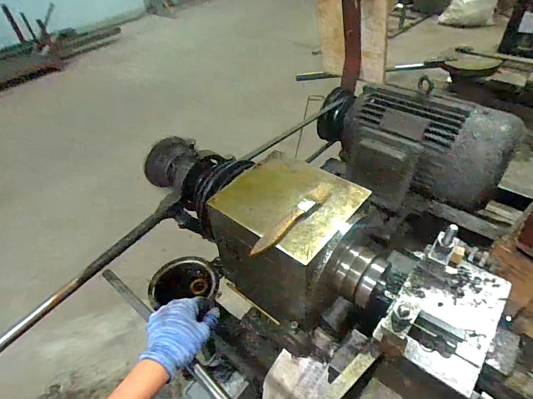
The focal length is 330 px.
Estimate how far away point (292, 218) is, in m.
0.409
